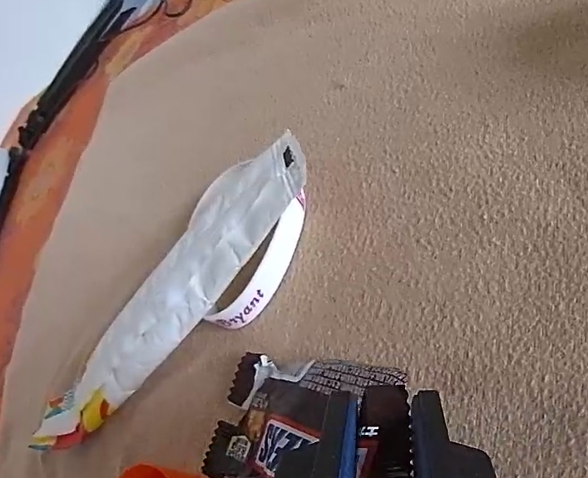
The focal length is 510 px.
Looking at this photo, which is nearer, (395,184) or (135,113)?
(395,184)

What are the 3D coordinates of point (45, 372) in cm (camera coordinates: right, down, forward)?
(-15.0, 7.5, 27.1)

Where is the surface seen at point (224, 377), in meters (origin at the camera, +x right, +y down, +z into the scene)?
(-0.026, 0.050, 0.180)

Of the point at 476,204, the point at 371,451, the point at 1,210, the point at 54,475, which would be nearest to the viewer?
the point at 371,451

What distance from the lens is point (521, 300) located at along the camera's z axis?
127mm

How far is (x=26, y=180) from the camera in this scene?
50.7 cm

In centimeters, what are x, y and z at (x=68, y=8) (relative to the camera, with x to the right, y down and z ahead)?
(-44.5, -43.6, 84.1)

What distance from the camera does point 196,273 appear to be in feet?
0.595

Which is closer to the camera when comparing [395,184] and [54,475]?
[395,184]

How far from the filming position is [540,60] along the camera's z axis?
159mm

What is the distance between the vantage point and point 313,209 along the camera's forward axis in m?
0.191

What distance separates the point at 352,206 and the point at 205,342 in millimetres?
76

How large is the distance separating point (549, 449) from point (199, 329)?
0.138m

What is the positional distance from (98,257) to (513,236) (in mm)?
229

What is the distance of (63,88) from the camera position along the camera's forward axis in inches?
20.90

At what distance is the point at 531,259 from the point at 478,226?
2.1 centimetres

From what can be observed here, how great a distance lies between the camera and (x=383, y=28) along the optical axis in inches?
8.53

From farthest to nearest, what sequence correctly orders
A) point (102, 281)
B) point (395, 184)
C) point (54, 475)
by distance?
1. point (102, 281)
2. point (54, 475)
3. point (395, 184)

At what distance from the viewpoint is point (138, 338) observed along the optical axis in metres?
0.195

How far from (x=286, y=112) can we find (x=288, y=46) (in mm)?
50

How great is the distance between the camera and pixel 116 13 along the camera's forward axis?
1.738 feet

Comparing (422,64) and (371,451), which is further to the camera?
(422,64)

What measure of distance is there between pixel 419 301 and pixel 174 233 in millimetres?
135
